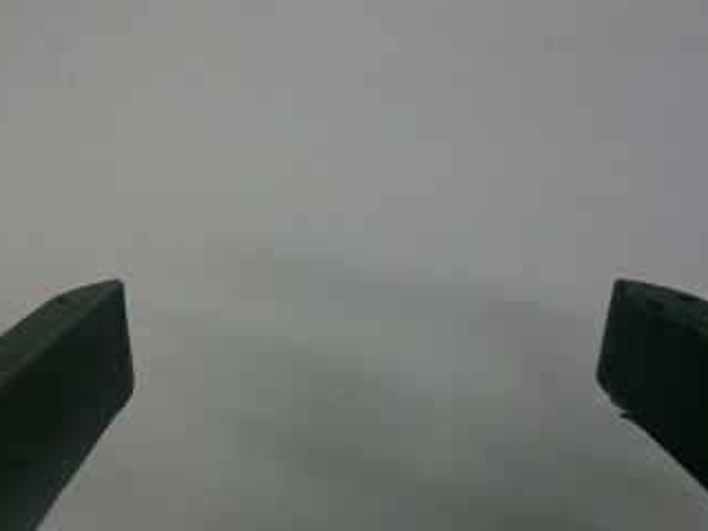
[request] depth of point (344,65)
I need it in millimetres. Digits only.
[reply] 206
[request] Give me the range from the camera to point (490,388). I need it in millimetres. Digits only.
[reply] 125
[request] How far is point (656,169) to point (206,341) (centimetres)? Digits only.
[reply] 15
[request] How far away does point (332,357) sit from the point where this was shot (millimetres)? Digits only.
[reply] 132
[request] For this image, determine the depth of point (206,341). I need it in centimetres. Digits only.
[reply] 14
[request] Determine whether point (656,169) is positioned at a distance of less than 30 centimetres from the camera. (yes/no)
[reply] yes
